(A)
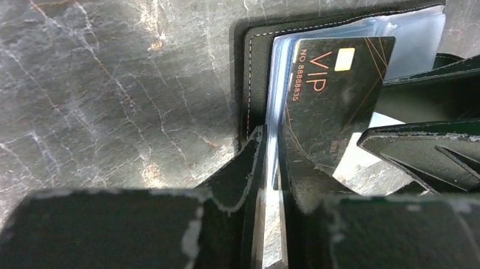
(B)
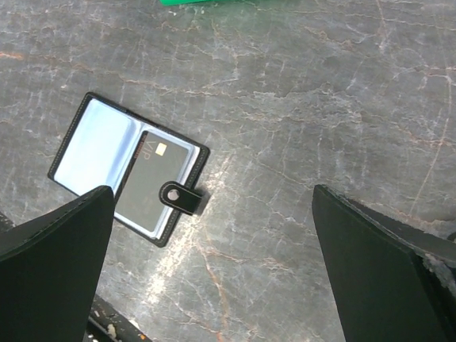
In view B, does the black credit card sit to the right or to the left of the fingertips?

left

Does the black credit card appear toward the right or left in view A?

right

